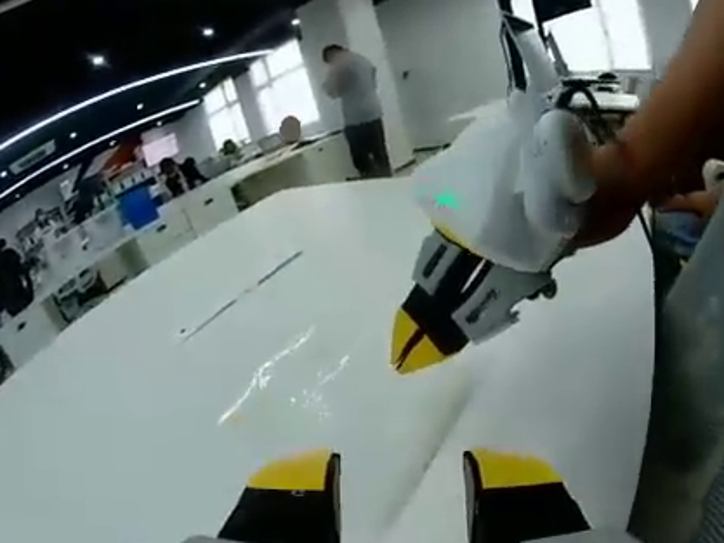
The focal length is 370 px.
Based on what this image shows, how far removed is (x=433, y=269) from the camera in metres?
0.245

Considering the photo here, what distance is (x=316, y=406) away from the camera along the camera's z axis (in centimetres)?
32.6

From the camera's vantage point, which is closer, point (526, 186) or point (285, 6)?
point (526, 186)

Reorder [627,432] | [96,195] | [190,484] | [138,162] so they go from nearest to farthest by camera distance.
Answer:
[627,432]
[190,484]
[96,195]
[138,162]

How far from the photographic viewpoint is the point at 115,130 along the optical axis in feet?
15.897

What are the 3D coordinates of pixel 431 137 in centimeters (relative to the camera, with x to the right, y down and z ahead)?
(94.9, -189.1, 488.5)

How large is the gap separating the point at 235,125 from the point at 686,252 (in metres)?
6.560

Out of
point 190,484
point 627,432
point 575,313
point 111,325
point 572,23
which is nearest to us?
point 627,432

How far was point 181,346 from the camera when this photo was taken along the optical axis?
51.0cm

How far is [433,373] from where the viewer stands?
1.051ft

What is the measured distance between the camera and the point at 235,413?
344mm

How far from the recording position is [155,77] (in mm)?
4365

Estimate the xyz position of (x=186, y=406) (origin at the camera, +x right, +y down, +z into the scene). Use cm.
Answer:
(-20.9, 15.5, 37.5)

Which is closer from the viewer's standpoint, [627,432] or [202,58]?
[627,432]

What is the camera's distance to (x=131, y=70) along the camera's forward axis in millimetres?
3838

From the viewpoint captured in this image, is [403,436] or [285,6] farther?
[285,6]

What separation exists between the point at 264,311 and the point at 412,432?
32.9 centimetres

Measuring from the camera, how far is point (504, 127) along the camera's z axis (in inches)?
5.41

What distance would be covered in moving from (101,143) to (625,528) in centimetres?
680.6

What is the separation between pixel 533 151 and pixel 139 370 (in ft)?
1.906

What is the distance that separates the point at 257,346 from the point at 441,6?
5.113 metres

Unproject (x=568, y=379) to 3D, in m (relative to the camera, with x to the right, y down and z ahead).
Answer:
(0.169, 0.089, 0.259)

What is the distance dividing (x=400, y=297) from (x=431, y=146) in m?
4.920
